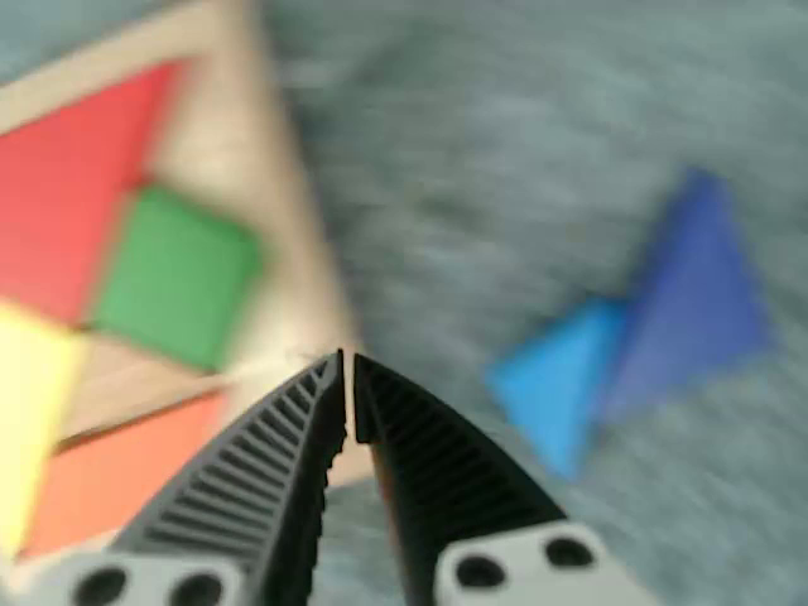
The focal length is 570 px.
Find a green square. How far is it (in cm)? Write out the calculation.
Position in the image: (177, 278)
Edge pixels: (149, 350), (208, 212)
Apparent size = √((208 - 149)² + (350 - 212)²) = 150 px
Physical size ≈ 3.8 cm
Distance from the camera = focal length · physical size / apparent size = 570 · 3.8 / 150 = 14.4 cm
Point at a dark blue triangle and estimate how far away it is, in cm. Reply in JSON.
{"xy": [688, 304], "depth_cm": 13.3}
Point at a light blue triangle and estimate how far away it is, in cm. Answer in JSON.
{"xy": [561, 385], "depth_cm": 13.8}
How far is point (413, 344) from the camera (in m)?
0.147
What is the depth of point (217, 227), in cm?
13.7
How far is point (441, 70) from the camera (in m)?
0.135
